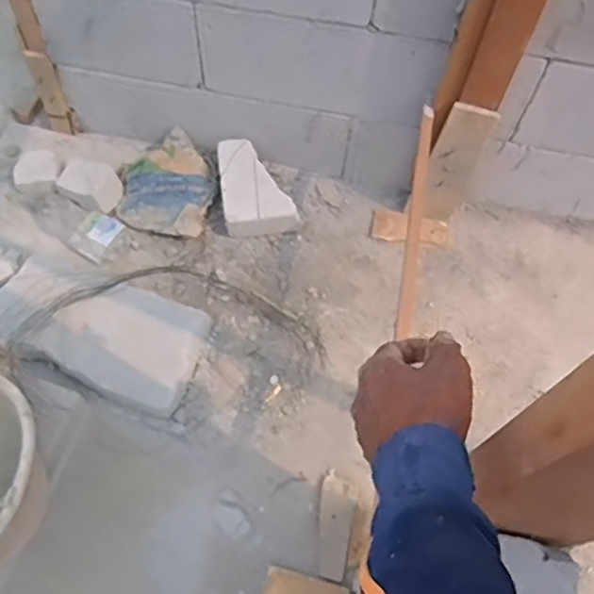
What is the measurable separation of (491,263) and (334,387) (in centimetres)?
46.4

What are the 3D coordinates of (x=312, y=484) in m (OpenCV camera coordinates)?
(0.028, 0.337, 1.122)

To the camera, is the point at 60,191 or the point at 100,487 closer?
the point at 100,487

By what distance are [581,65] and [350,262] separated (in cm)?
56.5

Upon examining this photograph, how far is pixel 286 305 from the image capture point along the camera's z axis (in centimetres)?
126.9

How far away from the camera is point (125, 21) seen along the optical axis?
115.3 centimetres

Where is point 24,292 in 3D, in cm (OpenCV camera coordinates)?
(-51.0, -0.8, 116.4)

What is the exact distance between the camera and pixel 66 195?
1357 mm

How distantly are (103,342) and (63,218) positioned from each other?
35.5cm

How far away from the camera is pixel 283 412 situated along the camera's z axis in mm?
1175

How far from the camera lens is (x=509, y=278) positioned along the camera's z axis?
1365mm

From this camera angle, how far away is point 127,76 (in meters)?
1.28

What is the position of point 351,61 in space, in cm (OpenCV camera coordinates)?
(9.9, -43.0, 114.0)

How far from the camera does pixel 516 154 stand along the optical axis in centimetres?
126.0

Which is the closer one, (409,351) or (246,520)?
(409,351)

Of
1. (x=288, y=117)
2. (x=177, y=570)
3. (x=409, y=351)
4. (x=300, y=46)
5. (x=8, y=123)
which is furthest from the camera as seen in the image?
(x=8, y=123)

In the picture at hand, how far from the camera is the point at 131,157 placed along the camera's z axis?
146.5 centimetres

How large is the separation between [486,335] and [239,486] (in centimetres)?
59.1

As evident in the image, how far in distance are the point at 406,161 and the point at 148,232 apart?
0.57m

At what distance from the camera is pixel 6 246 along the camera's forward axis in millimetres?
1316

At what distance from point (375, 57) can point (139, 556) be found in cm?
95.5

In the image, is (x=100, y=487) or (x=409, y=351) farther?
(x=100, y=487)

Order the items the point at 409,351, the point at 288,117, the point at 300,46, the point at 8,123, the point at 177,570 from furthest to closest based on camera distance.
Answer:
the point at 8,123 > the point at 288,117 > the point at 300,46 > the point at 177,570 > the point at 409,351
